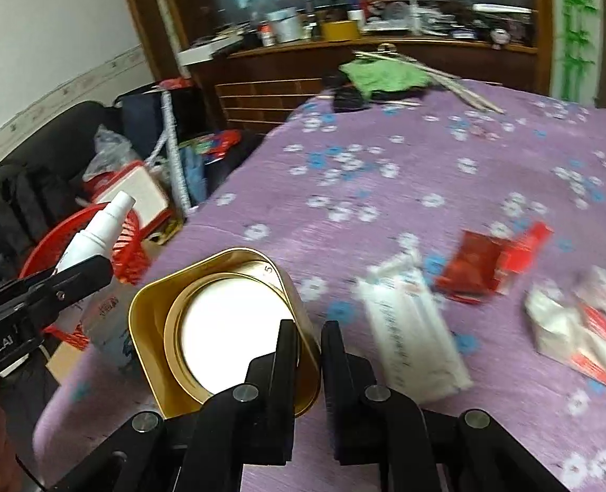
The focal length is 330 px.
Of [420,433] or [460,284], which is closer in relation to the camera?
[420,433]

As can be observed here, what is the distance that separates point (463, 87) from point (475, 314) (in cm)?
50.0

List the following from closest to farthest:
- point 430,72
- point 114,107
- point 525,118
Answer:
point 525,118 → point 430,72 → point 114,107

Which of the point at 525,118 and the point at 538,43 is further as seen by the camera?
the point at 538,43

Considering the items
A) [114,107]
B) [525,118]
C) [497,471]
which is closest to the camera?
[497,471]

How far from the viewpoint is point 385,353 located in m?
0.210

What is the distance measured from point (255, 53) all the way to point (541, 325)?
105.4cm

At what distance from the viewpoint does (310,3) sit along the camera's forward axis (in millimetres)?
834

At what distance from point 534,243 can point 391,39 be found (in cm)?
74.5

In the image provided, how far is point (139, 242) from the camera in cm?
33.4

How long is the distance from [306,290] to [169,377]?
17.0 centimetres

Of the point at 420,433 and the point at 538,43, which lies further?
the point at 538,43

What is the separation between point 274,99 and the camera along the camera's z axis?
3.337ft

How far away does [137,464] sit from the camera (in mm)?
50

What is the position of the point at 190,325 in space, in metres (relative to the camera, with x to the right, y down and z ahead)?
(-0.050, 0.035, 0.135)

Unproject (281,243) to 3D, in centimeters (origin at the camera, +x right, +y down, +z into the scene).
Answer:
(-2.1, -0.3, 32.4)

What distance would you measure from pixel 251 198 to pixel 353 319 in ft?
0.699

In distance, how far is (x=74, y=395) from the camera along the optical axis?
22.7 cm

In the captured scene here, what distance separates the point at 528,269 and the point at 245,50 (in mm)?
1046

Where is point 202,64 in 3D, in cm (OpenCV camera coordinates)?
(-39.1, -70.5, 107.1)

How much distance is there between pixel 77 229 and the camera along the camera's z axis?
399mm

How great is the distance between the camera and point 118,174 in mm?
900

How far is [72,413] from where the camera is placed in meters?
0.213
